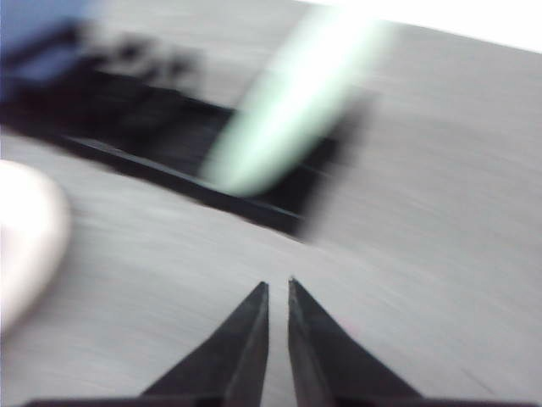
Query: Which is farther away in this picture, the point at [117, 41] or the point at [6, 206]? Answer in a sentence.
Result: Ranking the point at [117, 41] and the point at [6, 206] by depth, the farther comes out as the point at [117, 41].
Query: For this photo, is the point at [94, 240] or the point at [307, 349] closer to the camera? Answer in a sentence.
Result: In this photo, of the point at [94, 240] and the point at [307, 349], the one closer to the camera is the point at [307, 349].
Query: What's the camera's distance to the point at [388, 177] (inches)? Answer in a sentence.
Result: The depth at the point at [388, 177] is 14.6 inches.
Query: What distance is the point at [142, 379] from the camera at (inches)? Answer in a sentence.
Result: The camera sees the point at [142, 379] at a depth of 9.0 inches.
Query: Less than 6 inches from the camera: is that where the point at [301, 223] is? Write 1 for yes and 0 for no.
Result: 0
